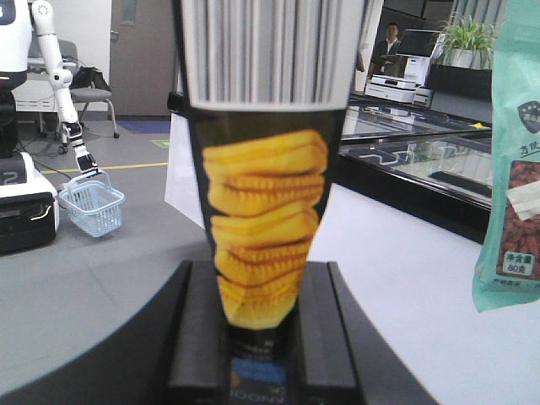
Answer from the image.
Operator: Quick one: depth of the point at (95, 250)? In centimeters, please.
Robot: 199.8 centimeters.
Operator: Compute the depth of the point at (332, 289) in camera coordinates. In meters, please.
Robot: 0.095 meters.
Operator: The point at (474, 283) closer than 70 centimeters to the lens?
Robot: Yes.
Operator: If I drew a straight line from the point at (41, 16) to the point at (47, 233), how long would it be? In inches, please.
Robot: 38.1 inches.
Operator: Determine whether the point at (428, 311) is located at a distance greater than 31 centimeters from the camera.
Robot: Yes.
